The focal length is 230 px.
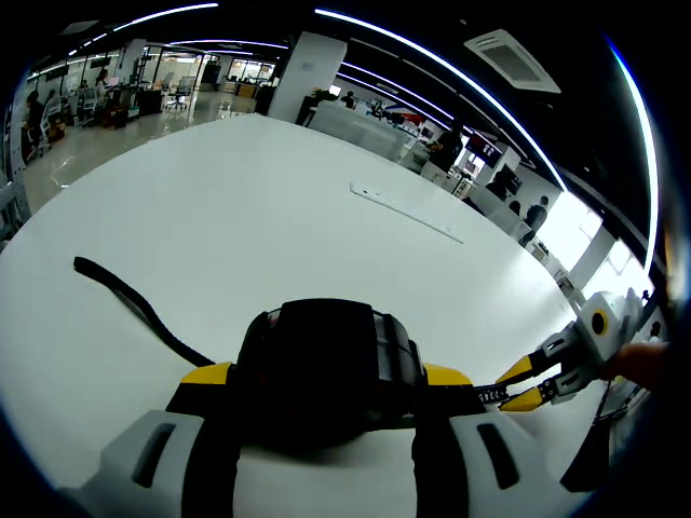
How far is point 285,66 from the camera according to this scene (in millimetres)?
3622

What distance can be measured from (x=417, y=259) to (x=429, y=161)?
2.751 m

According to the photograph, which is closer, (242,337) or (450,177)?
(242,337)

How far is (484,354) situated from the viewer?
219 mm

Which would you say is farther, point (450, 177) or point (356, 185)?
point (450, 177)

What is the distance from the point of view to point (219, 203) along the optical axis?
0.245 m

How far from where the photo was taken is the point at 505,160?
3.936m

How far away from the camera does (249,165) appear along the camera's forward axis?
1.174 ft

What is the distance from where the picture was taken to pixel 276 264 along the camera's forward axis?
20.9 cm

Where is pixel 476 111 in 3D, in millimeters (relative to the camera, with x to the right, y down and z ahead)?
(3263, -3418, 3685)

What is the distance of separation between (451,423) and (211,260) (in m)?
0.203

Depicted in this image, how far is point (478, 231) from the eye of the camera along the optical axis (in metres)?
0.673

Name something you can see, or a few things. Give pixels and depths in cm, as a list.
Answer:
- case (323, 367): 6.6 cm

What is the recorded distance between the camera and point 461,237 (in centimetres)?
51.2

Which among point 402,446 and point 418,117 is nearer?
point 402,446

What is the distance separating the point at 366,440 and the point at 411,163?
127.28 inches

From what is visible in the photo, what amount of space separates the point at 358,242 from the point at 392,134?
902 mm

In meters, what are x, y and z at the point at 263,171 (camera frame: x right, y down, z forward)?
(-0.125, -0.152, 0.360)
